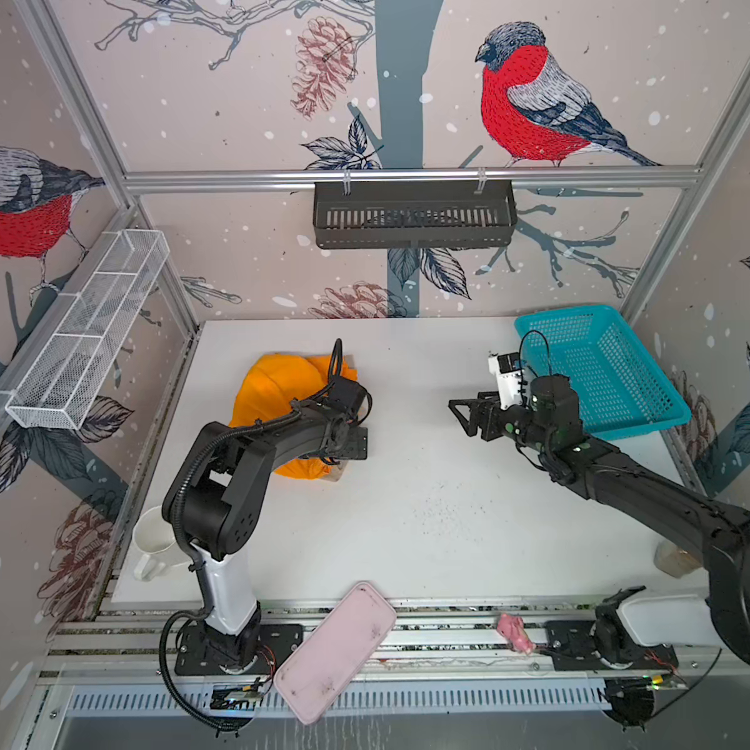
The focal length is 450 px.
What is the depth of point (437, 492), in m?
0.920
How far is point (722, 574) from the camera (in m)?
0.433
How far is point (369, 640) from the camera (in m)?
0.728
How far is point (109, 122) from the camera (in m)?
0.868
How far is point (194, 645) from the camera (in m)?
0.743
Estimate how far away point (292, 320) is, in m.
1.266
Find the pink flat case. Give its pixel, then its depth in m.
(314, 680), 0.685 m
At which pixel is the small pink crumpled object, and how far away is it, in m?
(514, 628), 0.729 m
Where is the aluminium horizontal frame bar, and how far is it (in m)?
(137, 180), 0.938 m
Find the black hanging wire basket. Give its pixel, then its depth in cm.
(480, 212), 95.2 cm
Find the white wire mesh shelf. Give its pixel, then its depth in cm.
(56, 391), 70.4 cm
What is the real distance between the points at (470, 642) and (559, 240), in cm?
87.4
